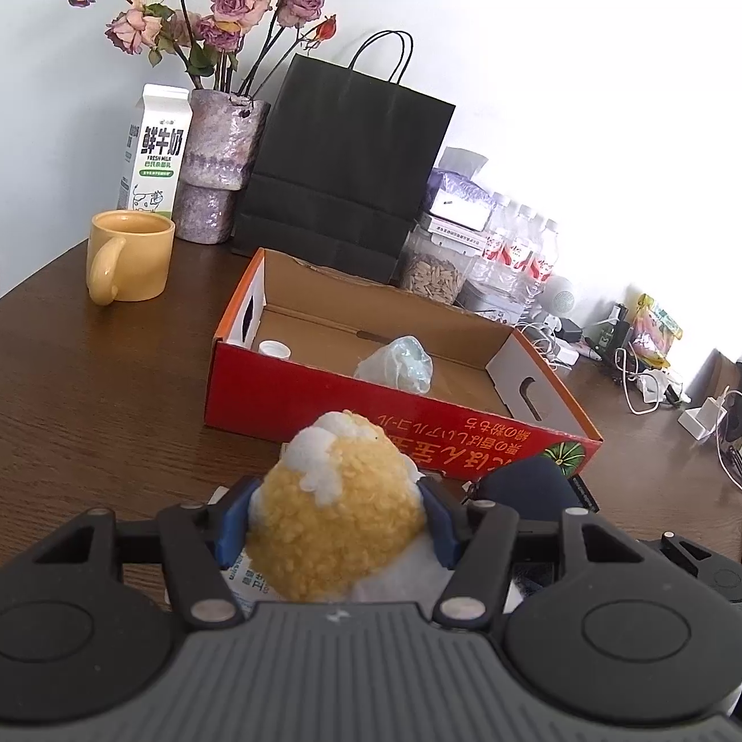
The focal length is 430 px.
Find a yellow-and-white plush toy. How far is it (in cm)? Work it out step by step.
Location: (337, 513)
Edges: (251, 500), (424, 515)
Apparent size = √((424 - 251)² + (515 - 500)²) = 174 px
Real size ≈ 5.0 cm
Depth = focal length · real size / apparent size = 430 · 5.0 / 174 = 12.4 cm
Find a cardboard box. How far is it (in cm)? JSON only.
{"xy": [438, 428], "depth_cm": 29.7}
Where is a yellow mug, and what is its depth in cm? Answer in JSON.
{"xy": [128, 263], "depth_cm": 37.6}
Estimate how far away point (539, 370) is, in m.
0.44
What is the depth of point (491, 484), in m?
0.25
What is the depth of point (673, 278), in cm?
78.8
